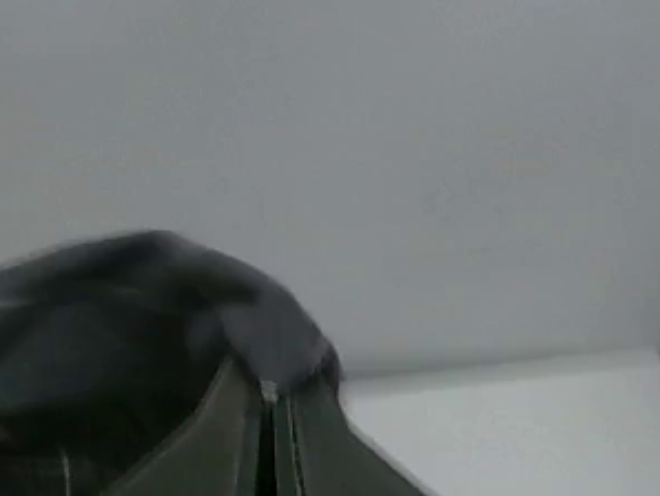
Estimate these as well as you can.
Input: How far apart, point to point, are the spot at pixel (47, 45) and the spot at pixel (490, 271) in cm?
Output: 39.2 centimetres
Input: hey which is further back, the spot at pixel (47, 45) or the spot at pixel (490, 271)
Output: the spot at pixel (490, 271)
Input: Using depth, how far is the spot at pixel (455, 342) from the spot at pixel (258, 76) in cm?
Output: 32.5 centimetres
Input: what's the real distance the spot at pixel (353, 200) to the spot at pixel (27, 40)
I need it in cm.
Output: 26.5 centimetres
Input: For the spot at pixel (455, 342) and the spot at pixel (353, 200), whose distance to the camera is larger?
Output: the spot at pixel (455, 342)
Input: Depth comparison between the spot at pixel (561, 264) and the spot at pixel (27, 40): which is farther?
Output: the spot at pixel (561, 264)
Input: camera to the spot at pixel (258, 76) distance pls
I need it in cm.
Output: 59.8 centimetres
